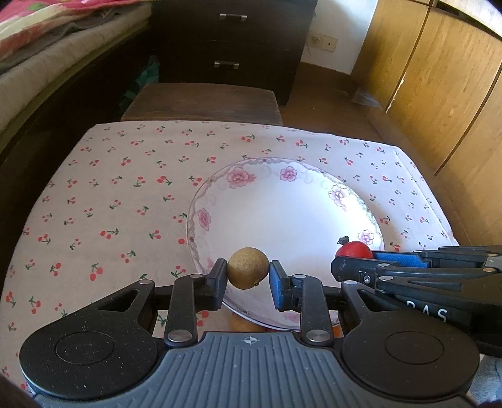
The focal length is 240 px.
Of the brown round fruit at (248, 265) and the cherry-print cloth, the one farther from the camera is the cherry-print cloth.
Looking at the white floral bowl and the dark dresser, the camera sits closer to the white floral bowl.
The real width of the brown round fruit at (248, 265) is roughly 28 millimeters.
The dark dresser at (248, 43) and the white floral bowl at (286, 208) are 752 millimeters apart.
